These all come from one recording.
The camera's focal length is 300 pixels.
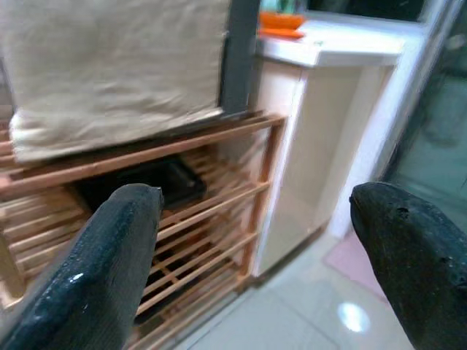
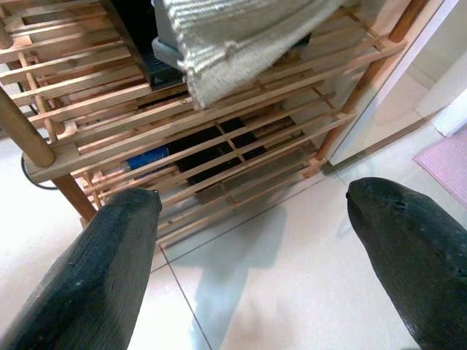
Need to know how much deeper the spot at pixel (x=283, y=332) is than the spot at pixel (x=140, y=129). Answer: Approximately 0.296 meters
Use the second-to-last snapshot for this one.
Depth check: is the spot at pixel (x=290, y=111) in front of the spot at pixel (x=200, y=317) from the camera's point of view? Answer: Yes
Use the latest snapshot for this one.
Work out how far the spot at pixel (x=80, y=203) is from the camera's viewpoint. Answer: Approximately 0.416 meters
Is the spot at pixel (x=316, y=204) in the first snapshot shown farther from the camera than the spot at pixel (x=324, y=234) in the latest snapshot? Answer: Yes
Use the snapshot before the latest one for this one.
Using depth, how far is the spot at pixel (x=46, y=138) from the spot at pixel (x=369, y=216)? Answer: Approximately 0.388 meters
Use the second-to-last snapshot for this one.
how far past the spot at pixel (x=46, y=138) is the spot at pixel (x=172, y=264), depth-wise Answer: Approximately 0.390 meters
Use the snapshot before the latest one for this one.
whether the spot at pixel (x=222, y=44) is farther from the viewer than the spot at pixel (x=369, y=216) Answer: Yes
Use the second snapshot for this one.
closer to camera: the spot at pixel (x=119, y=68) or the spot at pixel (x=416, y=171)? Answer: The spot at pixel (x=119, y=68)
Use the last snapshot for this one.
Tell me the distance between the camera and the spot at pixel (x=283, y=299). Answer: Approximately 0.698 meters
